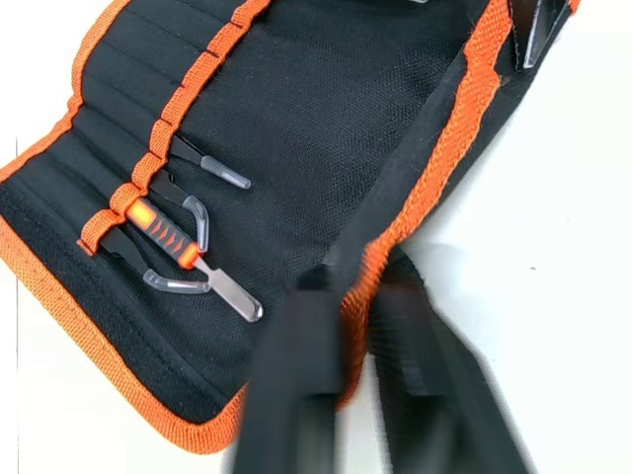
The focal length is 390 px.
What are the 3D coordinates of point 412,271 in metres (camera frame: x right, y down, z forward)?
(0.020, 0.007, 0.082)

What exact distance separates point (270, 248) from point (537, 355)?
8.2cm

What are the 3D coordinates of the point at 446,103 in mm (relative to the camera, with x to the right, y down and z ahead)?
(34, -34, 99)

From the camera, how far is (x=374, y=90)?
0.403 feet

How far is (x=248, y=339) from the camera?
0.114 metres

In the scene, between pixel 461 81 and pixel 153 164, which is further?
pixel 153 164

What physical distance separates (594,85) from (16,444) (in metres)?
0.248

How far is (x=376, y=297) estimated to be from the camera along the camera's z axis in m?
0.071

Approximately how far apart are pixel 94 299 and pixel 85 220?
30mm

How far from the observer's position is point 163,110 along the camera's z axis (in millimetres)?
145

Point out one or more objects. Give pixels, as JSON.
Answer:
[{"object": "orange trim band", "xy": [161, 133]}]

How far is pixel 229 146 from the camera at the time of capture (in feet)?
0.442

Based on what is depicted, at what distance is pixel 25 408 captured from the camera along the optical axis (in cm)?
16.0

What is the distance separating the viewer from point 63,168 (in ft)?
0.497

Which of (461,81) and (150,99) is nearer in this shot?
(461,81)

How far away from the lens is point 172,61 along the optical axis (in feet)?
0.490

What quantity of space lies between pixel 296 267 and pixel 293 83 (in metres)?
0.063
